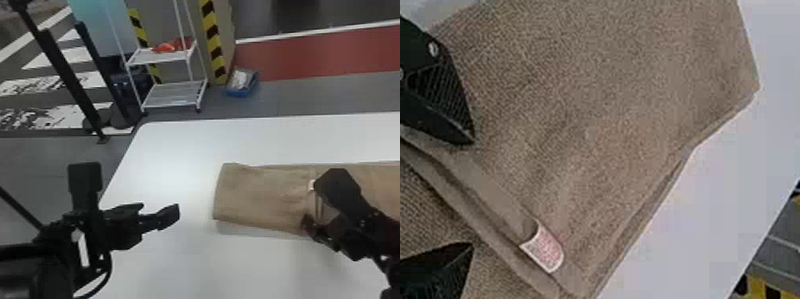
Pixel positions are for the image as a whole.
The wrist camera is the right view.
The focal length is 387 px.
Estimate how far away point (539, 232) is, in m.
0.210
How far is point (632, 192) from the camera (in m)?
0.264
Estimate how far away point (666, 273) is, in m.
0.351
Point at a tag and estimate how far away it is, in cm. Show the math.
Position in the image: (543, 247)
Edge pixels: (533, 261), (554, 237)
Span in the image = √((554 - 533)² + (261 - 237)²) = 32 px
Real span ≈ 1.8 cm
Depth = focal length × real span / span in the image = 387 × 1.8 / 32 = 21.8 cm
